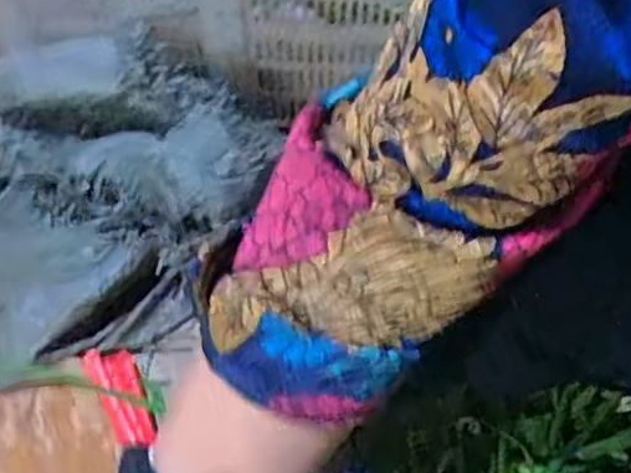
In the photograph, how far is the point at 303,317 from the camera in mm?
286

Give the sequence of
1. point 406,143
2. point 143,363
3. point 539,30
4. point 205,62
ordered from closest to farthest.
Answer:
point 539,30, point 406,143, point 143,363, point 205,62

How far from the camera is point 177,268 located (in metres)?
0.795

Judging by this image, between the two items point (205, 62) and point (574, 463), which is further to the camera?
point (205, 62)

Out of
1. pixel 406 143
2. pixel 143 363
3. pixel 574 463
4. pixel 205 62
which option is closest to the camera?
pixel 406 143

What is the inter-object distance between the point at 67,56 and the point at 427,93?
25.57 inches

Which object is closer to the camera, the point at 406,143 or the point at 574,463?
the point at 406,143

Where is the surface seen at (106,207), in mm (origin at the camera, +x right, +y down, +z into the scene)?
(-212, -29, 813)

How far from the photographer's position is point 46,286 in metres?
0.771

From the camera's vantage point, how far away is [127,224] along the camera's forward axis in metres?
0.811

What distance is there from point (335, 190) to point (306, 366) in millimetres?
65

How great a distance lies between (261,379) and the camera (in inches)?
11.38

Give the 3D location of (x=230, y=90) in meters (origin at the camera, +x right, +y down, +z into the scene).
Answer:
(-0.093, -0.162, 0.878)

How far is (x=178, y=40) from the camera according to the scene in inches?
34.13

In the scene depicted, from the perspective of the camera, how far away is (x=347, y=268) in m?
0.278

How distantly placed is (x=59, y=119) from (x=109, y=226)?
0.417ft

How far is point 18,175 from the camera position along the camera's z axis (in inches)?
32.47

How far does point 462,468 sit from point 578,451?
8.0 centimetres

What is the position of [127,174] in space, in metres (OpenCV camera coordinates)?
(-0.190, -0.063, 0.808)

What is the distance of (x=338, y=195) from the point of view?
0.274 m

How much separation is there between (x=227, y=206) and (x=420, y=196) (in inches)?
21.05

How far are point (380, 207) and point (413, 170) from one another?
0.017 meters

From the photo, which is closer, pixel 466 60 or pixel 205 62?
pixel 466 60
